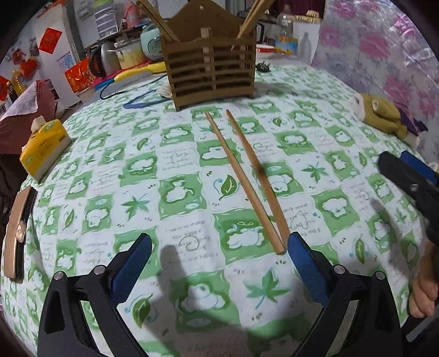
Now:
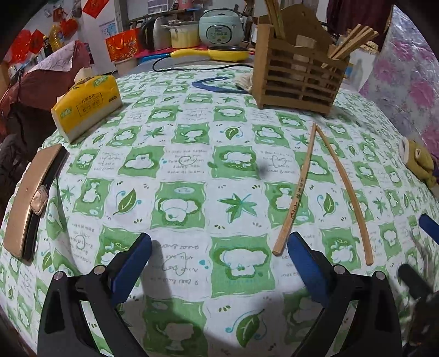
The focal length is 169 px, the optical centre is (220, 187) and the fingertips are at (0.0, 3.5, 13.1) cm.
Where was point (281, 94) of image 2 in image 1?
[193, 91]
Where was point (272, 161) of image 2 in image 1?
[172, 158]
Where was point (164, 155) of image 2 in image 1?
[92, 177]
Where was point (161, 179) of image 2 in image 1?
[88, 197]
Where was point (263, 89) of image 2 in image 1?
[173, 92]
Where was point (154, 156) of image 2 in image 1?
[86, 180]
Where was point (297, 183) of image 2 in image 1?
[192, 173]
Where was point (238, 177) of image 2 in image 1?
[138, 181]
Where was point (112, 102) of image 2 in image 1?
[62, 141]
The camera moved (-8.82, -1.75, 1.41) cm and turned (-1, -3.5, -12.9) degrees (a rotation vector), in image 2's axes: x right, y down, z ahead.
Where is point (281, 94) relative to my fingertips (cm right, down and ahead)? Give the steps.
In image 1: (193, 91)
Lens distortion: too large to triangulate
Depth by eye ≈ 22.3 cm
Right of the camera ≈ 9.6 cm
Down from the camera ≈ -14.5 cm
Offset = (right, down, depth) - fingertips = (9.6, -14.5, 22.3) - (0.0, 3.5, 13.1) = (9.6, -18.0, 9.2) cm
Between the fingers? no
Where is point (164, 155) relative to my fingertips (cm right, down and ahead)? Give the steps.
In image 1: (92, 177)
Lens distortion: too large to triangulate
Depth by eye ≈ 16.6 cm
Right of the camera ≈ -5.7 cm
Down from the camera ≈ -3.2 cm
Offset = (right, down, depth) - fingertips = (-5.7, -3.2, 16.6) - (0.0, 3.5, 13.1) = (-5.7, -6.7, 3.5) cm
Between the fingers? no
